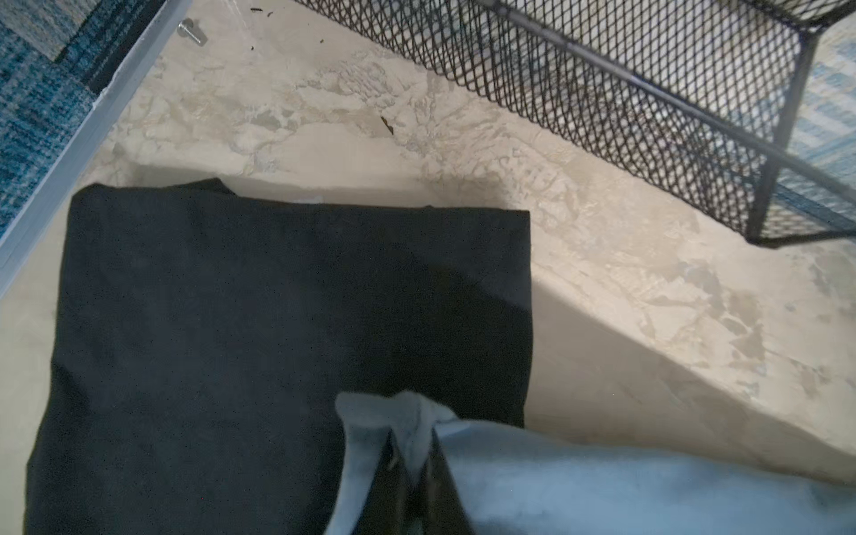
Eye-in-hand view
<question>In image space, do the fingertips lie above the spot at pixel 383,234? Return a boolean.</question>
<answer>False.</answer>
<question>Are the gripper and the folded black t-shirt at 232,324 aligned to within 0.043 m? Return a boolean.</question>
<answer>false</answer>
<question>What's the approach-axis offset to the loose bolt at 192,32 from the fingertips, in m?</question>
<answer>I'd say 0.197 m.</answer>
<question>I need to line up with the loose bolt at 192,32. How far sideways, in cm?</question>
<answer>Something like 15.2 cm left.</answer>
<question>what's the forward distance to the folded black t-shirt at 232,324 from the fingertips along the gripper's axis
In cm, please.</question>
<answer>The folded black t-shirt at 232,324 is 6.9 cm ahead.</answer>
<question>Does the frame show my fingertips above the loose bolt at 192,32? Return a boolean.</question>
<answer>False.</answer>
